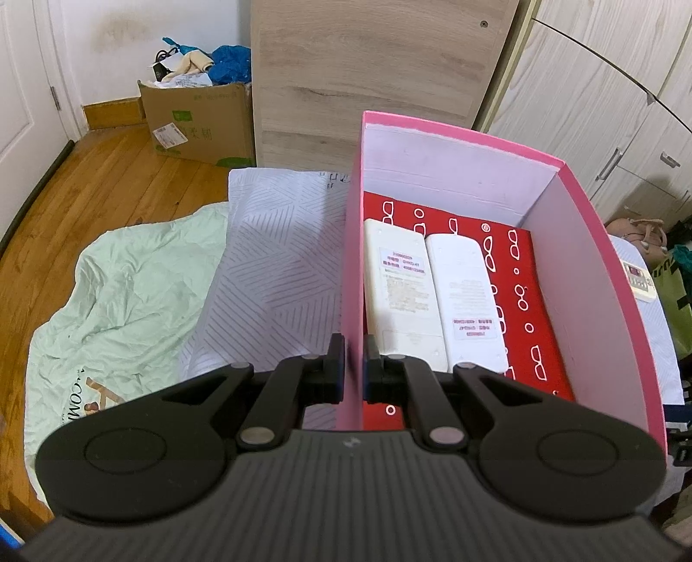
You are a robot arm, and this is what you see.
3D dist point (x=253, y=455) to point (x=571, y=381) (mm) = 280
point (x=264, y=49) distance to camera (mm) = 476
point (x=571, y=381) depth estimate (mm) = 222
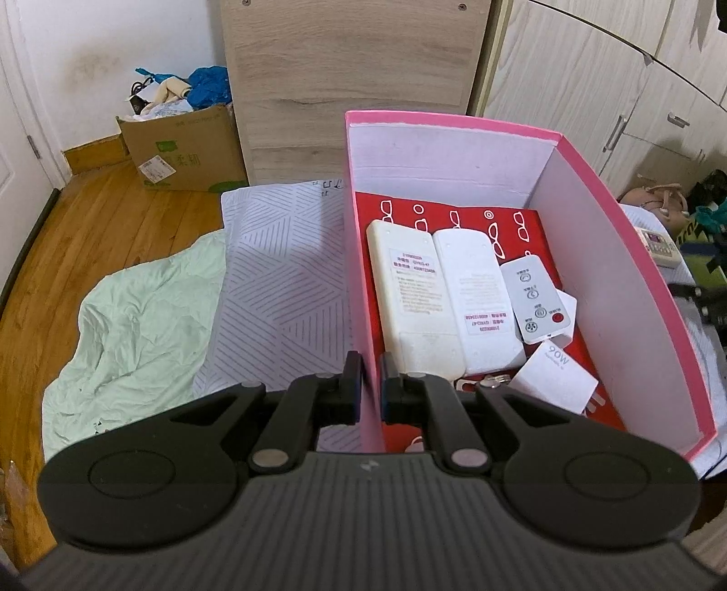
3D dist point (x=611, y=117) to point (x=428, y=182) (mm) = 609
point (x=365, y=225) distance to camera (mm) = 271
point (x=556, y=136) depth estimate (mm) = 260
